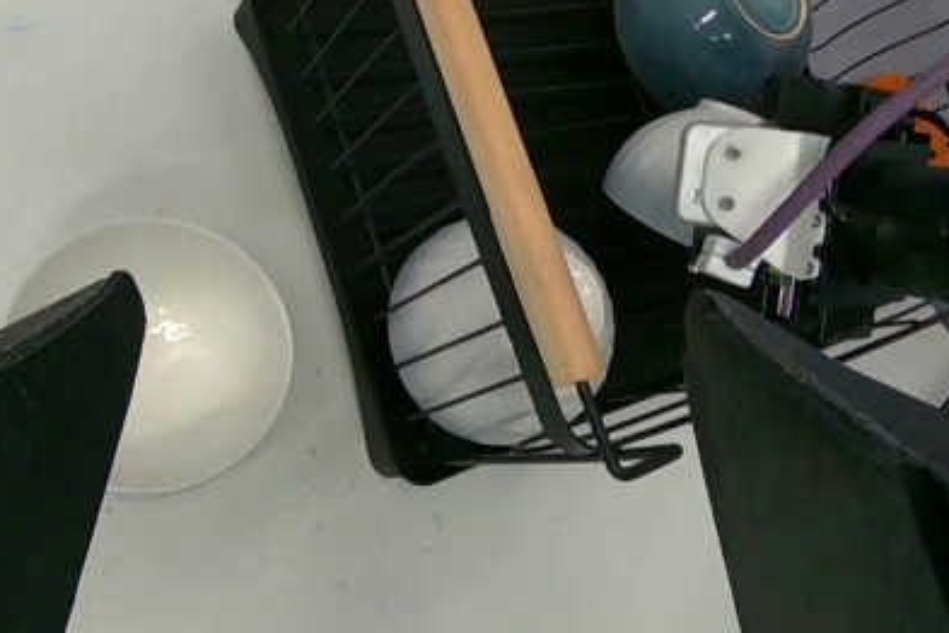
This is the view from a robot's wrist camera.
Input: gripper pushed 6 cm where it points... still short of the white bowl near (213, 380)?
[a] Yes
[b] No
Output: a
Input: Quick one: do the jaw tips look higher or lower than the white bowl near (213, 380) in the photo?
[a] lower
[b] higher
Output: b
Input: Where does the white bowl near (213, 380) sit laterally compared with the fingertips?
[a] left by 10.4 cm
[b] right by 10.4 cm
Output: a
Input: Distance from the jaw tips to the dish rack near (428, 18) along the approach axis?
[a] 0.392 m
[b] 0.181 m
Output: b
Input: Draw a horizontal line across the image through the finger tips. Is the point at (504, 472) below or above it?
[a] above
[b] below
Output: b
